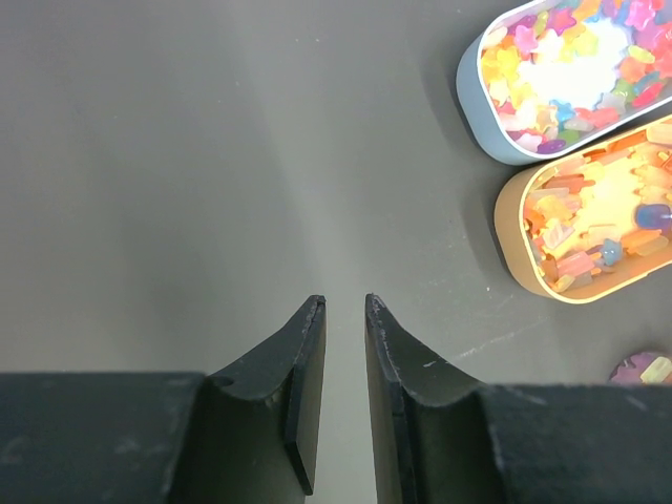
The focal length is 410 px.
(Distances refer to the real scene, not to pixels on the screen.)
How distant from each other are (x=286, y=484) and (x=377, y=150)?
261 mm

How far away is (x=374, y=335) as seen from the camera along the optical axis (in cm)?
10.4

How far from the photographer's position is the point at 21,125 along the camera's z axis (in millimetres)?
262

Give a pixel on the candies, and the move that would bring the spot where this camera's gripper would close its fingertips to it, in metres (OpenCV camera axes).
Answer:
(525, 53), offset (0.133, -0.164, 0.145)

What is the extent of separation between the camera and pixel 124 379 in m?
0.03

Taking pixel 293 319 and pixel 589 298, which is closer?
pixel 293 319

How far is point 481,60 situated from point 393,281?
0.17 metres

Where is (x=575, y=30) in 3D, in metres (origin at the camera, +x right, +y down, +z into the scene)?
(0.175, -0.166, 0.303)

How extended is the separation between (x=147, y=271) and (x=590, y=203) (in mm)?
337

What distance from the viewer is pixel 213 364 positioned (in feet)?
0.94

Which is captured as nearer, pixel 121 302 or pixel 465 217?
pixel 121 302

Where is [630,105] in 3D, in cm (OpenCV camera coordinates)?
(22.5, -11.4, 31.5)

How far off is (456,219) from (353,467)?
0.20m

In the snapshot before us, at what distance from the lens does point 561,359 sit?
332 millimetres

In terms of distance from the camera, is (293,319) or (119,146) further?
(119,146)

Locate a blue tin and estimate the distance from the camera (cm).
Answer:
(469,100), 28.8 cm

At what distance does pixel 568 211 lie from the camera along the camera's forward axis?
30.0cm

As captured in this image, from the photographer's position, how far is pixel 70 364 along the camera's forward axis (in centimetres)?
27.1

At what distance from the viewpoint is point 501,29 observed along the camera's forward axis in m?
0.28
